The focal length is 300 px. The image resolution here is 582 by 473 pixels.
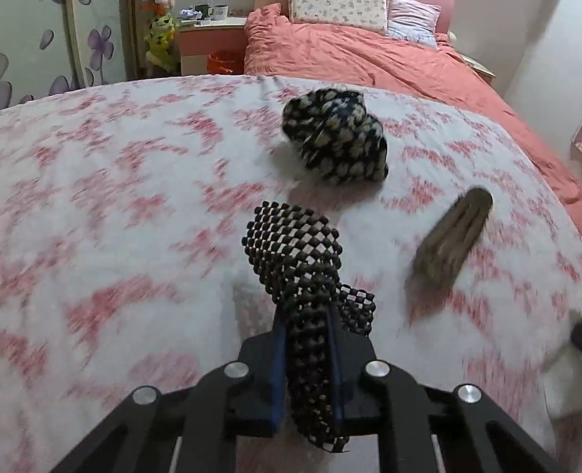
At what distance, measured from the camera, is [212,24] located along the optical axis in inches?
57.42

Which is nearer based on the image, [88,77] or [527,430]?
[527,430]

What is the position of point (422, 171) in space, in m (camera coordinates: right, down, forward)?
(0.112, -0.057, 0.236)

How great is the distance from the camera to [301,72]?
969 mm

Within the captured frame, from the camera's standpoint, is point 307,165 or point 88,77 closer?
point 307,165

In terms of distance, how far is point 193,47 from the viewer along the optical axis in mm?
1542

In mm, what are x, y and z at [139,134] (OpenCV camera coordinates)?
(-132, -88, 226)

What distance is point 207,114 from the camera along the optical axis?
0.826 feet

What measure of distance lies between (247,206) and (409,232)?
108 millimetres

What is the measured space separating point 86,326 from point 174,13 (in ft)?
7.222

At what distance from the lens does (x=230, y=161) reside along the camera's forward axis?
0.697 ft

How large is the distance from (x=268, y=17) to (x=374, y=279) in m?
1.777

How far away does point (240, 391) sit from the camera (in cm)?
7.1

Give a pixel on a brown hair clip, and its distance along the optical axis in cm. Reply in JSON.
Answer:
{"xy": [453, 237], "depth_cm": 17.9}

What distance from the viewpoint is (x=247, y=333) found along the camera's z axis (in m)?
0.138

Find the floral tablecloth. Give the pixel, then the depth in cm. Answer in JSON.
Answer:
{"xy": [65, 215], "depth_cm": 16.5}

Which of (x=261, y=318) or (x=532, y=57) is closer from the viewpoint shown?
(x=261, y=318)

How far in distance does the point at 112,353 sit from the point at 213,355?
52 mm

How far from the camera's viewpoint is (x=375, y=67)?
1.145 meters

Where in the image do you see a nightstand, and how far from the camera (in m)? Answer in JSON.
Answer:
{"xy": [206, 34], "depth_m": 1.482}
